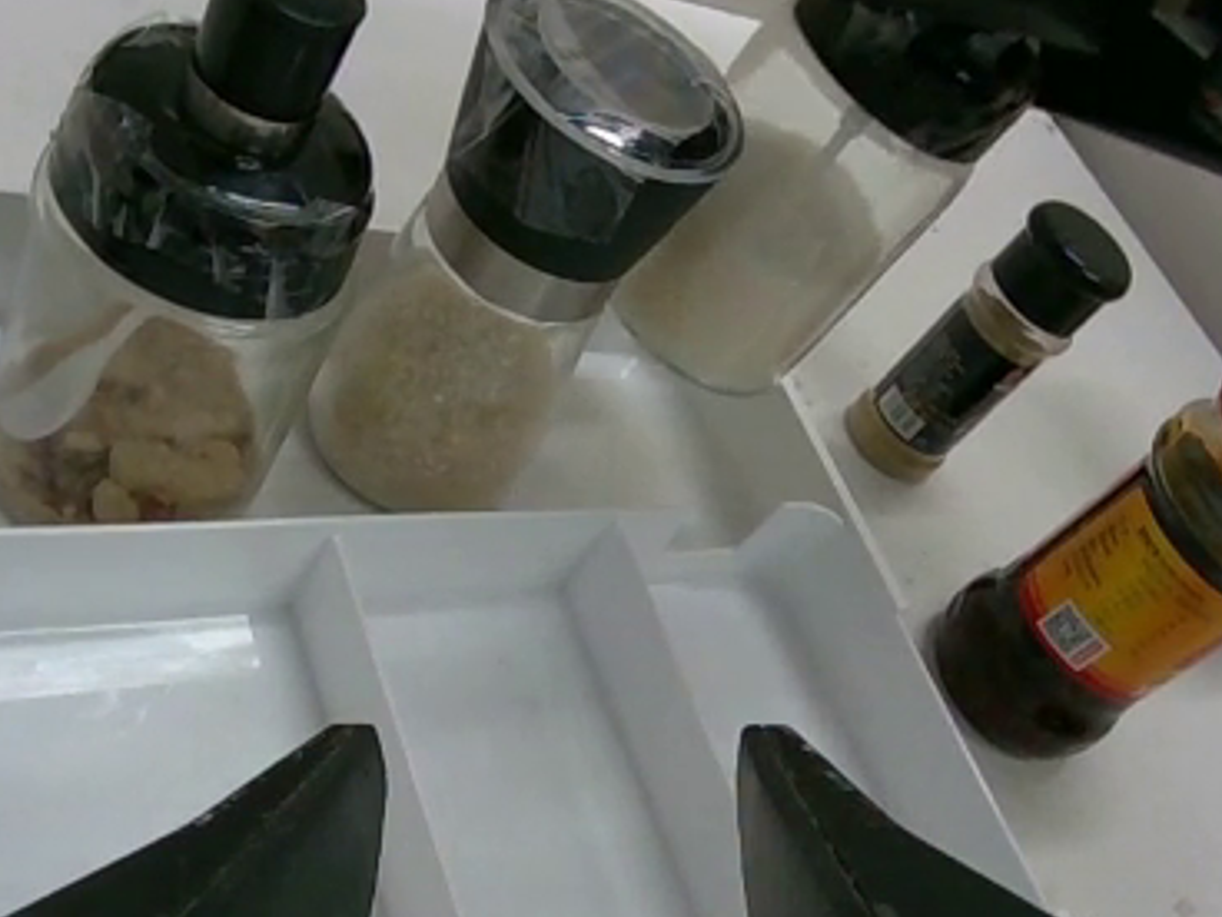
**Could you tell me the width of the small black-capped shaker near (1060, 274), in inches?**
1.3 inches

**Next: overall length of the small black-capped shaker near (1060, 274). [inches]**
4.3 inches

**Which is farther out, the small black-capped shaker near (1060, 274) or the grey-lidded jar near (596, 127)?**
the small black-capped shaker

